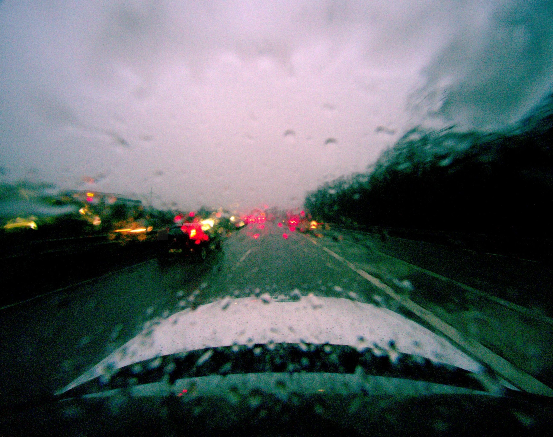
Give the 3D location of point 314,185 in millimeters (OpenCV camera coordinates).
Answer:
(3481, -3121, 20931)

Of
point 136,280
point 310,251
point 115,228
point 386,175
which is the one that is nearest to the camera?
point 136,280

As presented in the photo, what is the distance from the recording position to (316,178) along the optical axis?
20.9 metres

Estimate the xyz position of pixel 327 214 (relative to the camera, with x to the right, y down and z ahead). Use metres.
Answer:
(4.80, -0.24, 20.90)

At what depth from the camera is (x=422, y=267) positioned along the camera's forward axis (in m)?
6.01

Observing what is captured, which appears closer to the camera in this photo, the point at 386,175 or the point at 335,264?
the point at 335,264

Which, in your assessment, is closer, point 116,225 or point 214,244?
point 214,244

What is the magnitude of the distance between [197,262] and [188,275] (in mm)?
1286

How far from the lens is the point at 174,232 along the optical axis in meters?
6.50

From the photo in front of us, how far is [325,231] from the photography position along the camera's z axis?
20.9 metres

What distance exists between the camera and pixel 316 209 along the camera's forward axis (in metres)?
21.1

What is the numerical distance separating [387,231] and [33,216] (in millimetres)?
70710

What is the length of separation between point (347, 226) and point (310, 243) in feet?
33.9

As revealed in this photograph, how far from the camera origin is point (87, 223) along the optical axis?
21478mm

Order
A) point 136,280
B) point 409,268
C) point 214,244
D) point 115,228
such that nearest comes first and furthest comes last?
point 136,280 → point 409,268 → point 214,244 → point 115,228

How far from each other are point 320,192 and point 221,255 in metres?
14.4

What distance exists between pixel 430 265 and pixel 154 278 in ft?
27.0

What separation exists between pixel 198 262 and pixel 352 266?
16.8ft

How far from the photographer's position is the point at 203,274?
581 centimetres

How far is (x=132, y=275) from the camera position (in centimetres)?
587

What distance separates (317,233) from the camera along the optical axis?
69.1 feet

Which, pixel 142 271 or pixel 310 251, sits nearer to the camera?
pixel 142 271

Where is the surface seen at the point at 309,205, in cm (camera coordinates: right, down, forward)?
(298, -120, 2118)
